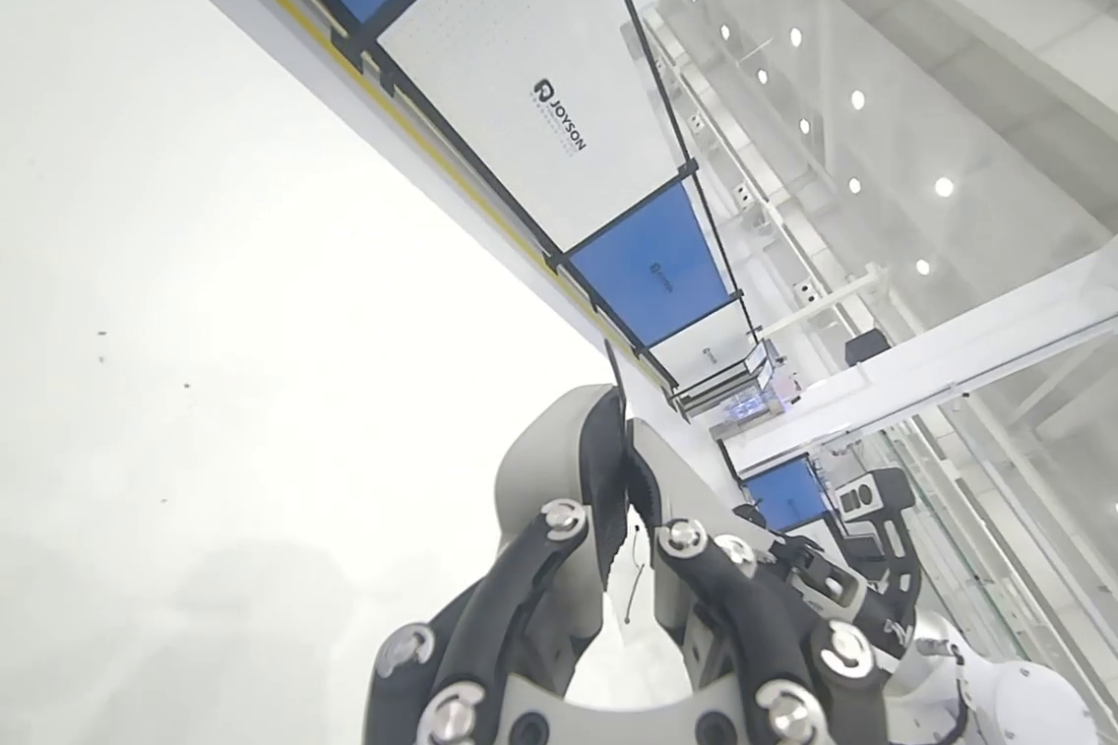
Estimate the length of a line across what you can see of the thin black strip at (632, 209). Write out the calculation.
Physical size ≈ 88.0 cm
Edges: (565, 259), (696, 163)
Size in the image = √((696 − 565)² + (259 − 163)²) = 162 px
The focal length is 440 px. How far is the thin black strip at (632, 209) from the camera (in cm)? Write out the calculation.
Distance from the camera = focal length × physical size / size in the image = 440 × 88.0 / 162 = 239.0 cm
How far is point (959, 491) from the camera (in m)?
4.38
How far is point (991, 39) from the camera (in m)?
2.76
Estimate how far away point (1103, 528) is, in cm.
361.7
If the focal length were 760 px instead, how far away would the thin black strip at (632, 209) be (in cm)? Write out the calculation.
Distance from the camera = focal length × physical size / size in the image = 760 × 88.0 / 162 = 412.8 cm
